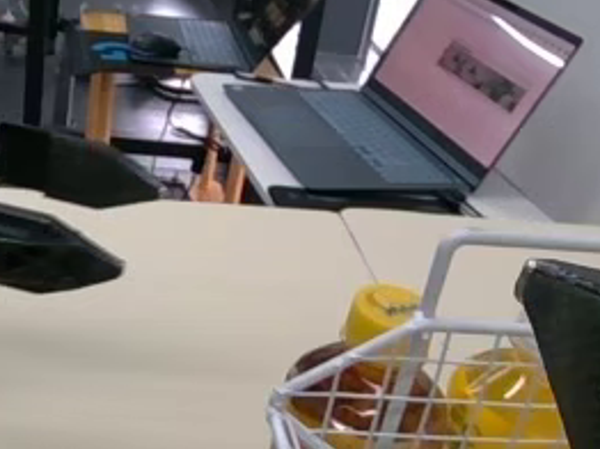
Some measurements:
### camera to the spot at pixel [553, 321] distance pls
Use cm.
Approx. 11cm

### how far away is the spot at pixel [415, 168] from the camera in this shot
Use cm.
Approx. 108cm

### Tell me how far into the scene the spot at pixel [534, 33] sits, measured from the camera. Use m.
Approx. 1.10m

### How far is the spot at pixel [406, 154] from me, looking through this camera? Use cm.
Approx. 110cm

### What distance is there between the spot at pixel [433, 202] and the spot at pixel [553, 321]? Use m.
Approx. 0.95m

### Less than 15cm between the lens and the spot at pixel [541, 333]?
Yes

